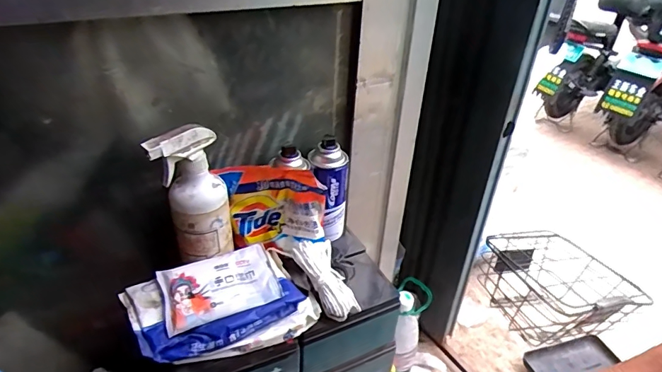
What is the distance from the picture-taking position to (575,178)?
134.6cm

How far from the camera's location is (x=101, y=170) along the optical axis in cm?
55.0

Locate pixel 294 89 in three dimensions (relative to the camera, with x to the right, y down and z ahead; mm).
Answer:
(-50, -133, 600)

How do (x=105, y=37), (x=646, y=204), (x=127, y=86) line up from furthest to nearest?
(x=646, y=204)
(x=127, y=86)
(x=105, y=37)

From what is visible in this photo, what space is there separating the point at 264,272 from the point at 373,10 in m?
0.367

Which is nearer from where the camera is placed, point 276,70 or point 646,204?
point 276,70

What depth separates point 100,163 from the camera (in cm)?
54.1

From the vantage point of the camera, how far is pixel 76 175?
1.774 ft

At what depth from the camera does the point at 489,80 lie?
2.722ft

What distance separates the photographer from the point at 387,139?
2.311ft

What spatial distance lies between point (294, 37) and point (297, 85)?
0.222ft

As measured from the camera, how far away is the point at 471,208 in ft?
3.042

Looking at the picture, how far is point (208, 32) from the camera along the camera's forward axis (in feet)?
1.620

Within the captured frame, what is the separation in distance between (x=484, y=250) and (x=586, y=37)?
1787 millimetres

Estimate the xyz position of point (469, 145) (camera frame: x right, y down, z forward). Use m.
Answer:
(0.287, -0.084, 0.902)

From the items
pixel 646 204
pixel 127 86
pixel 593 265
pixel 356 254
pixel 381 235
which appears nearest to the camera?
pixel 127 86

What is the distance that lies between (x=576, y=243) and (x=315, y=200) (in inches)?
44.76

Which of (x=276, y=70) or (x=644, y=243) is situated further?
(x=644, y=243)

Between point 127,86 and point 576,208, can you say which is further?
point 576,208

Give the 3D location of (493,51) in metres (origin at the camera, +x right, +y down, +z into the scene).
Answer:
(0.303, -0.252, 0.814)

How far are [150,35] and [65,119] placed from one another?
0.425 ft

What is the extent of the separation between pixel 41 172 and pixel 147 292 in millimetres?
191

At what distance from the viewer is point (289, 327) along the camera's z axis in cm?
51.5
